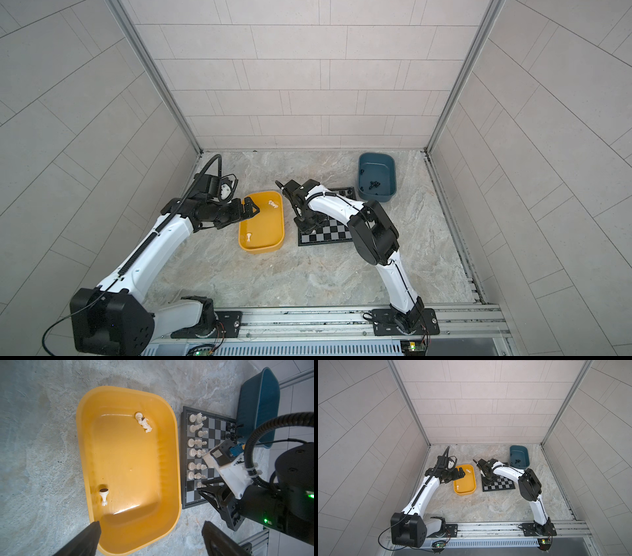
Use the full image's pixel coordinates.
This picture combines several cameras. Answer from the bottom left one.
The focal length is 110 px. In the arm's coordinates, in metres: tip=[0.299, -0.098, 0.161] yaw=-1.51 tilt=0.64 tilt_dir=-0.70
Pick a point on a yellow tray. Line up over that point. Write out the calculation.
Yellow tray: pixel (169, 479)
Going straight down, the gripper lands at: (116, 489)
Gap right in the picture ≈ 0.106 m
Gap up in the picture ≈ 0.019 m
Picture right, in the arm's axes = (cos(yaw), sin(yaw)) = (cos(-1.51), sin(-1.51)) = (0.061, -0.998)
Picture up, in the arm's axes = (-sin(yaw), cos(yaw)) = (0.998, 0.061)
Move = gap right × picture right + gap up × picture up = 0.106 × (0.061, -0.998) + 0.019 × (0.998, 0.061) = (0.025, -0.105) m
Goal = tip + move = (0.299, -0.098) + (0.025, -0.105) = (0.324, -0.203) m
Distance to move = √(0.025² + (-0.105)²) = 0.108 m
Lined up before moving (within 0.02 m)? 0.108 ≥ 0.02, so no
